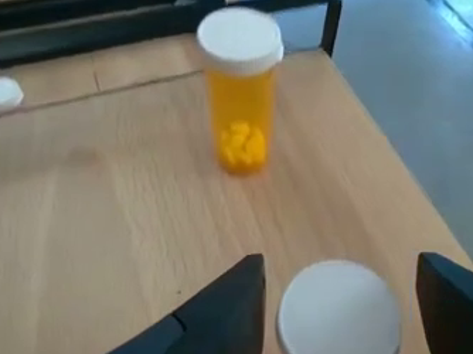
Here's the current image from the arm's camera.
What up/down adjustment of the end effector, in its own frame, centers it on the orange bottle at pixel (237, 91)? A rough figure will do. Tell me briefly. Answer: Go 3 cm up.
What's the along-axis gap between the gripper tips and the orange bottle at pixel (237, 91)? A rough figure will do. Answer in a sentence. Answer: Ignoring sideways offset, the orange bottle at pixel (237, 91) is ahead of the fingertips along the gripper's pointing direction by 6 cm.
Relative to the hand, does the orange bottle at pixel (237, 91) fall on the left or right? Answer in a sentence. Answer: From the hand's current position, the orange bottle at pixel (237, 91) is to the left.
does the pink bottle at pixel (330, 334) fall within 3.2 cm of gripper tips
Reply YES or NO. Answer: YES
